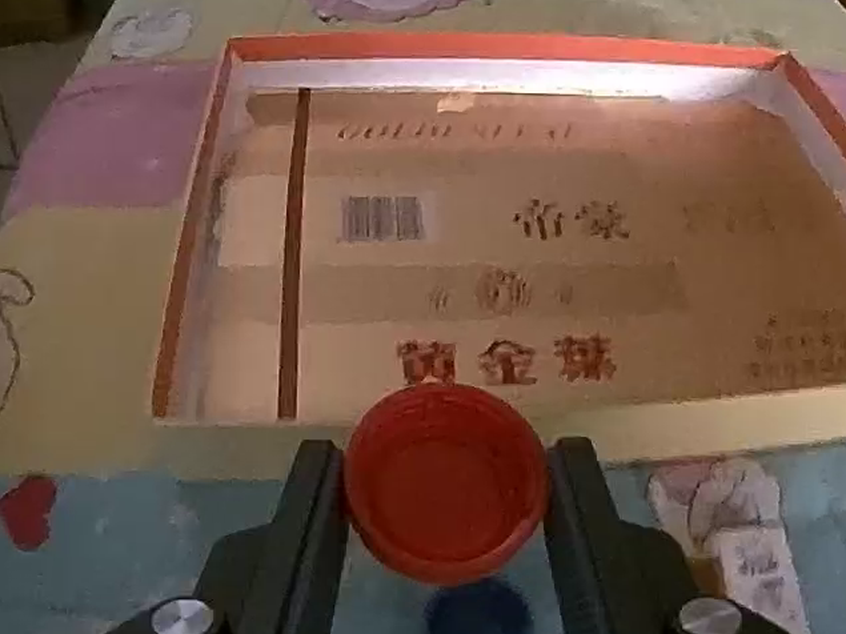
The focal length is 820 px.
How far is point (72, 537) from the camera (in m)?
0.215
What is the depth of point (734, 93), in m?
0.419
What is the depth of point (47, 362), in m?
0.261
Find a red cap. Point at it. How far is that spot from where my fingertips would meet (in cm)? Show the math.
Where the fingertips would meet: at (449, 463), depth ≈ 13.1 cm
Red cap: at (446, 472), depth ≈ 11.5 cm
Forward = object depth − fingertip depth = 11.5 − 13.1 = -1.6 cm
Right of the fingertips ≈ 0.0 cm
Down from the fingertips ≈ -0.3 cm
Straight-line distance = √(forward² + right² + down²) = √((-1.6)² + 0.0² + (-0.3)²) = 1.6 cm
